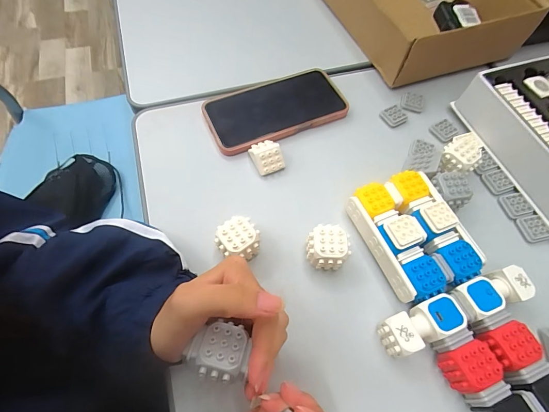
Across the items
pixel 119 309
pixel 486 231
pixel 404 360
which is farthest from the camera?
pixel 486 231

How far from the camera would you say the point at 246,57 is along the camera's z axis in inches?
55.49

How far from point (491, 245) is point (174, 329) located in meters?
0.31

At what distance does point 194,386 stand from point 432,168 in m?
0.30

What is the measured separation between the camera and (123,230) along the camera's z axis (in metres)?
0.28

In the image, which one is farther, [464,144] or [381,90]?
[381,90]

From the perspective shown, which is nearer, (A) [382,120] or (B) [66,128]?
(A) [382,120]

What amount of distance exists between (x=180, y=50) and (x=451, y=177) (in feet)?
4.33

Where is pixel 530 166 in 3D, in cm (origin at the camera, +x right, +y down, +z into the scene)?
(27.2, -4.2, 33.1)

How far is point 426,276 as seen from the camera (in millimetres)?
265

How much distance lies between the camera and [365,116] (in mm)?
390

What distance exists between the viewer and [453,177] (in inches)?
12.31

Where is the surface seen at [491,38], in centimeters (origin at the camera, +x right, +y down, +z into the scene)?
(26.9, -20.7, 38.6)

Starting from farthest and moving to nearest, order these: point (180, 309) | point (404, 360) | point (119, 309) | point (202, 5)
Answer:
1. point (202, 5)
2. point (404, 360)
3. point (119, 309)
4. point (180, 309)

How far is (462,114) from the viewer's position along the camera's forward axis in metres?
0.38

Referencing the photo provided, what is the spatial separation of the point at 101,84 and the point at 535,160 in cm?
142.5

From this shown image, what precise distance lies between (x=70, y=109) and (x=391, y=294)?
0.79 m

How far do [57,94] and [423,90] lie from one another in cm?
140.7

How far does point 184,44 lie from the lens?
127.4 cm

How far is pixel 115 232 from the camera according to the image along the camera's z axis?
27.9cm

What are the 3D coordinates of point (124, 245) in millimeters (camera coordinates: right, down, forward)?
(-131, 34, 272)

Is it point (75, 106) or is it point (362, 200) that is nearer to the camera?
point (362, 200)

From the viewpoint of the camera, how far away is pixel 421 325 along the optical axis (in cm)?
26.1
